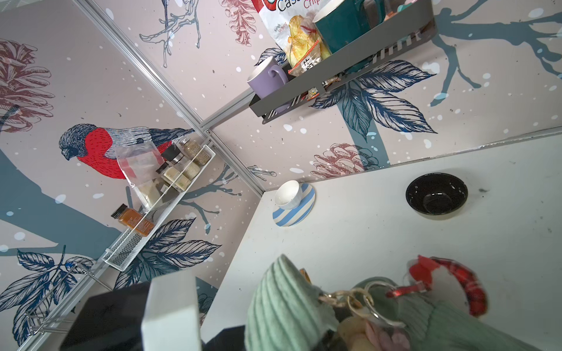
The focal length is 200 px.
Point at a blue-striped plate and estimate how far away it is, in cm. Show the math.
Pixel: (285, 217)
Endpoints: (277, 225), (314, 189)
Size in the image = √((314 - 277)² + (225 - 189)²) = 52 px
Actual size ≈ 19.3 cm
Distance from the camera = focal length · actual size / size in the image = 200 · 19.3 / 52 = 74.2 cm
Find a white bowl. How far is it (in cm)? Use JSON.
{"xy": [289, 193], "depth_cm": 80.3}
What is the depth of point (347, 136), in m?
0.687
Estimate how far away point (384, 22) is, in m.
0.310
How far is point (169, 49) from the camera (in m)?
0.664
